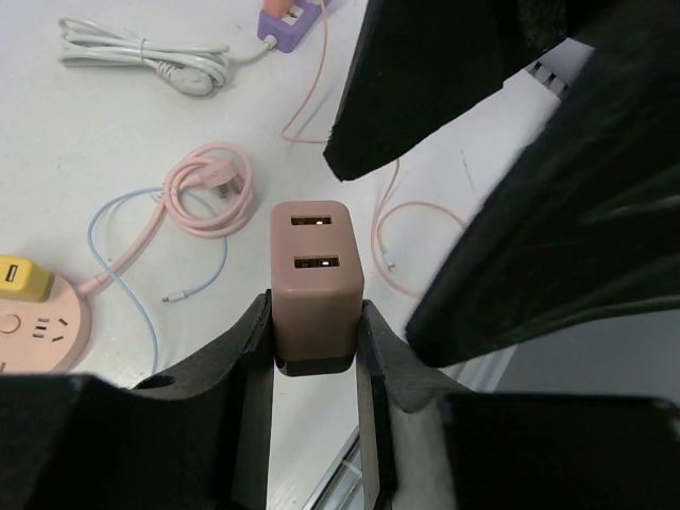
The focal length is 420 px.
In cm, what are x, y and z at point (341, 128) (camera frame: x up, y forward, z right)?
(3.7, 11.8, 0.1)

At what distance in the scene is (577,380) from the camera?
474mm

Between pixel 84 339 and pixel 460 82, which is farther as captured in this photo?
pixel 84 339

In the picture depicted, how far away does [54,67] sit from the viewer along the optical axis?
0.438m

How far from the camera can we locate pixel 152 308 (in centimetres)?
38.4

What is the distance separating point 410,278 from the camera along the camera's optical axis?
18.25 inches

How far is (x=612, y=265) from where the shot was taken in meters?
0.065

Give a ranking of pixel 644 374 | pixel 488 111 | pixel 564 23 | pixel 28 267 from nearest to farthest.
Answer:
pixel 564 23, pixel 28 267, pixel 644 374, pixel 488 111

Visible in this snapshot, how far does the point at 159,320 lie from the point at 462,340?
0.365m

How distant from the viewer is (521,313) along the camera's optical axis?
6.9 cm

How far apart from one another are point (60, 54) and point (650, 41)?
54.4cm

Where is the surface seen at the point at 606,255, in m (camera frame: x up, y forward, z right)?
(0.000, 0.063, 0.041)

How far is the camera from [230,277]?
1.351ft

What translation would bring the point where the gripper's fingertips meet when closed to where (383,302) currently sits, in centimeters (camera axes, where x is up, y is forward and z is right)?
(-3.0, 29.6, 5.3)

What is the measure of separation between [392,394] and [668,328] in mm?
665

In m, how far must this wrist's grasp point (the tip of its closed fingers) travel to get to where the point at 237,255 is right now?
0.289

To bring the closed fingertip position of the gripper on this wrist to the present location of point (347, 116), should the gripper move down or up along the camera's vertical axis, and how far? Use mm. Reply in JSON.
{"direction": "up", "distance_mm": 57}

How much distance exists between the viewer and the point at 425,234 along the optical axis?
1.602 feet

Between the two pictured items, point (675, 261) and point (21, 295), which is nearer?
point (675, 261)

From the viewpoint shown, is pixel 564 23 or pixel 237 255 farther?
pixel 237 255

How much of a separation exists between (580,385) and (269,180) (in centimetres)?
42.4

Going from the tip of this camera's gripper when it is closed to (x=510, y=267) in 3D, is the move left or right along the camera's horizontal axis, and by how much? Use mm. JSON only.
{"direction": "right", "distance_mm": 31}

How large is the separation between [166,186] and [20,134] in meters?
0.152

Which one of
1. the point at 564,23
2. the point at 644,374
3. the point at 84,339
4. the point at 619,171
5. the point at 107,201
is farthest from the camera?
the point at 644,374

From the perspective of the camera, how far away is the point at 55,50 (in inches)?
17.50

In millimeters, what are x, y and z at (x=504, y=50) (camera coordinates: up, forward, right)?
(59, 117, 47)

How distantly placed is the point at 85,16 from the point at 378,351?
56.0cm
